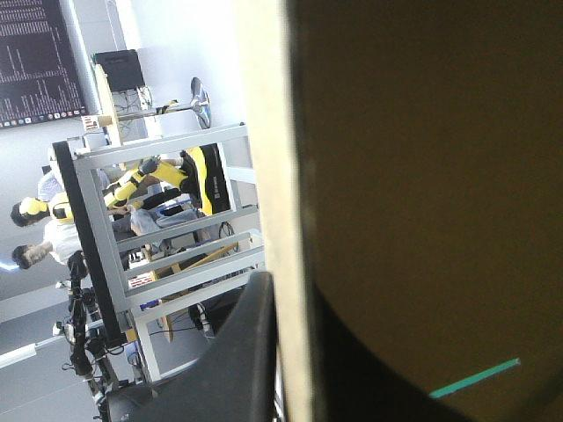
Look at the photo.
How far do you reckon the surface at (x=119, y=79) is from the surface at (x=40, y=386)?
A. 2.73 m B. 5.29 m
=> A
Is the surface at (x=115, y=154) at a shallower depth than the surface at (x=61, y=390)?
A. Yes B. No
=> A
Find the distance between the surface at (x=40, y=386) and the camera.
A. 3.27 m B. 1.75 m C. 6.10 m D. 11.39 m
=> A
